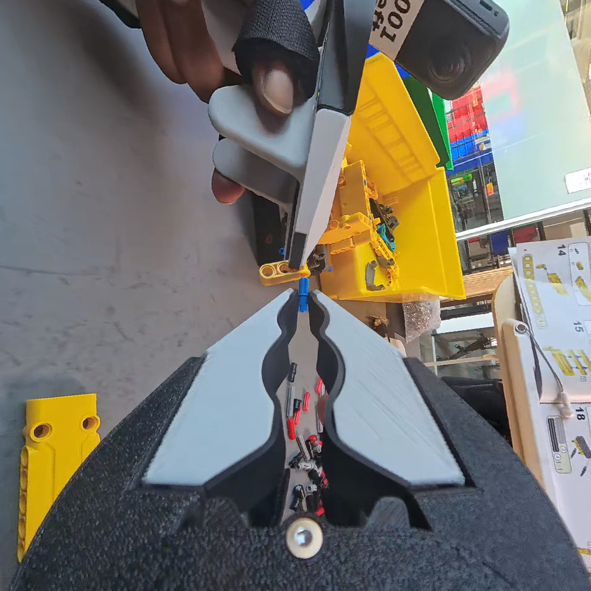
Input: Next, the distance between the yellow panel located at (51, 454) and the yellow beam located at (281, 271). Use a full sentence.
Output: Measured in 3D, the distance from the yellow panel located at (51, 454) to the yellow beam located at (281, 271) is 11.5 cm.
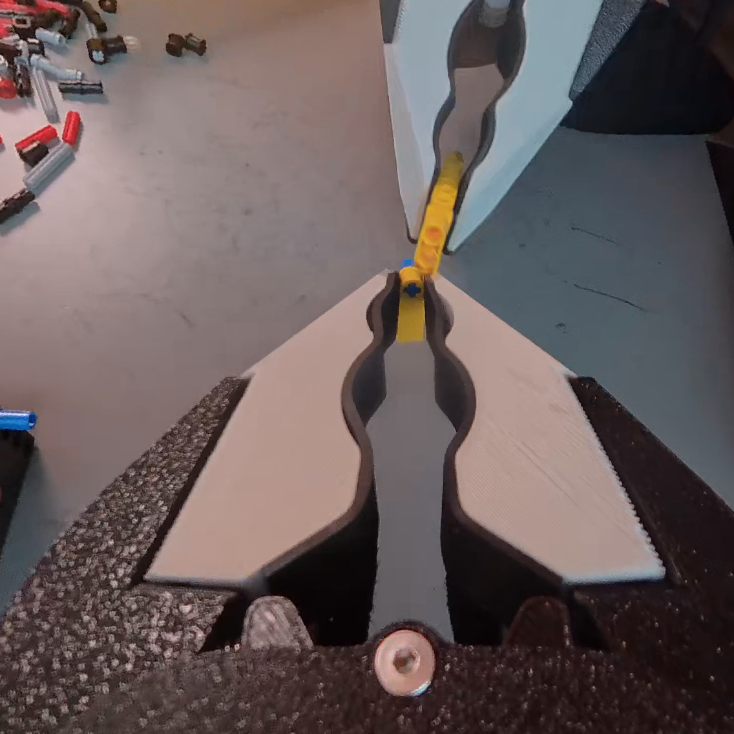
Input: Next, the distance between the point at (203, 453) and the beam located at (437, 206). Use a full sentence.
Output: Measured in 3D, the distance from the point at (203, 453) to the beam located at (437, 206) is 11.5 cm.
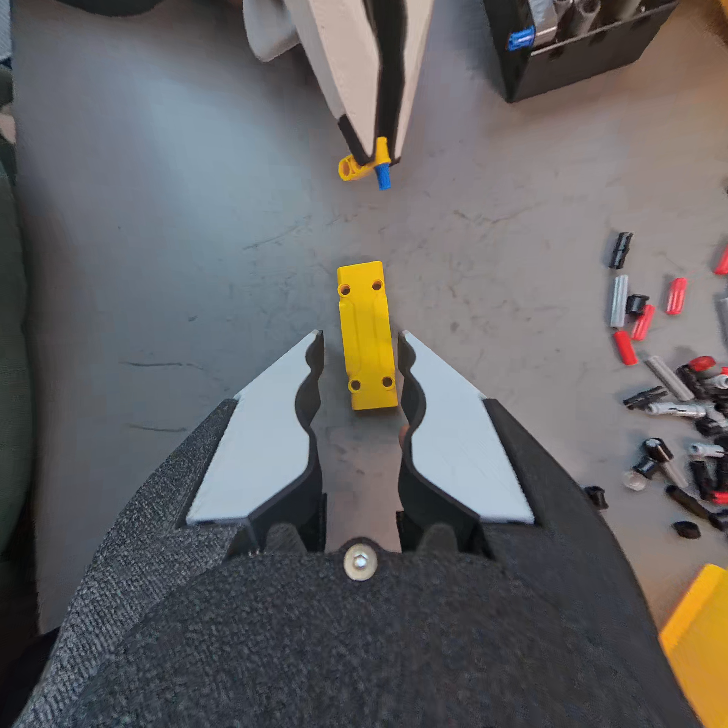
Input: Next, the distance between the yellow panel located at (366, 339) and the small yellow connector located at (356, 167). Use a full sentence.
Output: Measured in 3D, the distance from the yellow panel located at (366, 339) to the small yellow connector located at (356, 167) is 7.1 cm.
